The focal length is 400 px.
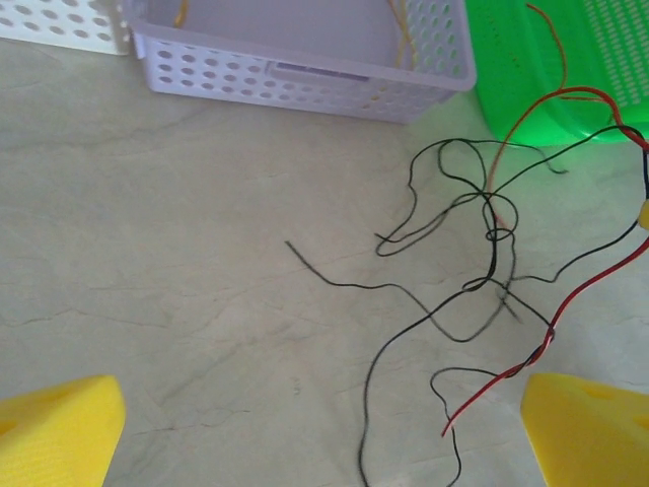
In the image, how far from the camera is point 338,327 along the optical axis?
1.040 feet

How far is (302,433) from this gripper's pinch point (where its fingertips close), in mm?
223

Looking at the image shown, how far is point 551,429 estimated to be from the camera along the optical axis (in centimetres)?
8.4

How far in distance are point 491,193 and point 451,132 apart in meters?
0.073

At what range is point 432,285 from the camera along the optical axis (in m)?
0.354

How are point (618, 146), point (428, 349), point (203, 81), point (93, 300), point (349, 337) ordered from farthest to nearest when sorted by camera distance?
point (618, 146), point (428, 349), point (349, 337), point (203, 81), point (93, 300)

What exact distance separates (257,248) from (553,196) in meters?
0.330

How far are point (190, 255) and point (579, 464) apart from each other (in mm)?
262

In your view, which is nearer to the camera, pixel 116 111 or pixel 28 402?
pixel 28 402

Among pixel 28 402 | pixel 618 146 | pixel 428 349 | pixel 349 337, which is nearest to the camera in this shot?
pixel 28 402

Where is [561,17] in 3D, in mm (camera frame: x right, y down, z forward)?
(305, -285, 495)

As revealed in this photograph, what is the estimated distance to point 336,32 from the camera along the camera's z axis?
374 mm

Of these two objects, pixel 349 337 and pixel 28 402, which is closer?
pixel 28 402

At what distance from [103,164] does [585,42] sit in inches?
22.36

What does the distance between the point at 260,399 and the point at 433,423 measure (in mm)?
147

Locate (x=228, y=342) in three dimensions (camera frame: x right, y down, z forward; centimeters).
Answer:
(-6.5, 7.0, 28.8)

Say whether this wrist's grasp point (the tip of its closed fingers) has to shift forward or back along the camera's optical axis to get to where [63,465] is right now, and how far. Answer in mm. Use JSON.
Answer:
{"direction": "back", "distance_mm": 19}

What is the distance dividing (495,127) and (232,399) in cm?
35.1

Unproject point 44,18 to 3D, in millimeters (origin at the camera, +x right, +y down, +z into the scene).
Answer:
(-181, -149, 260)

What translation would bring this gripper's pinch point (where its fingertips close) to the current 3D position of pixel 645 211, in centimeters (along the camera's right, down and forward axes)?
(17.1, -5.3, 11.5)

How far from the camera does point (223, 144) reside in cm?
31.9

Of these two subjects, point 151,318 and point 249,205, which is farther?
point 249,205

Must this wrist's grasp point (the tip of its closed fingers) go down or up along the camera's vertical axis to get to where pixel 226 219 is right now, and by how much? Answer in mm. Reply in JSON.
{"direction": "up", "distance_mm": 55}

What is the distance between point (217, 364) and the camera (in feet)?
0.924

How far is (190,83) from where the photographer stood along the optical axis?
0.293 metres

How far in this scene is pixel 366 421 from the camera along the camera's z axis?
1.010 ft

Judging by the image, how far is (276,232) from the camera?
12.49 inches
